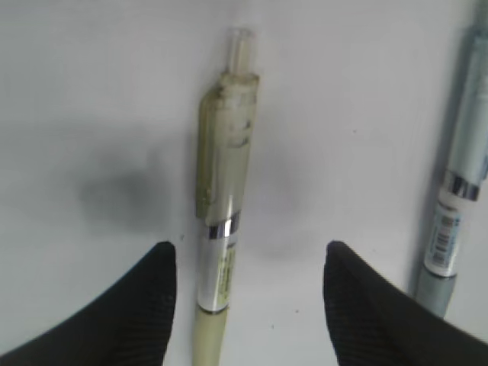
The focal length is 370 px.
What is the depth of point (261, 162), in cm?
12.0
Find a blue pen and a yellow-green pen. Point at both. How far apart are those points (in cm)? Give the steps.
Blue pen: pixel (460, 199), depth: about 12.2 cm
Yellow-green pen: pixel (225, 176), depth: about 11.2 cm
Offset in the image plane: about 7.6 cm
Depth offset = 12.2 - 11.2 = 1.0 cm
Total distance = sqrt(offset in the image plane^2 + depth offset^2) = sqrt(7.6^2 + 1.0^2) = 7.7 cm
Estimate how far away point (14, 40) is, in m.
0.10
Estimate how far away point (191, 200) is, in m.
0.12
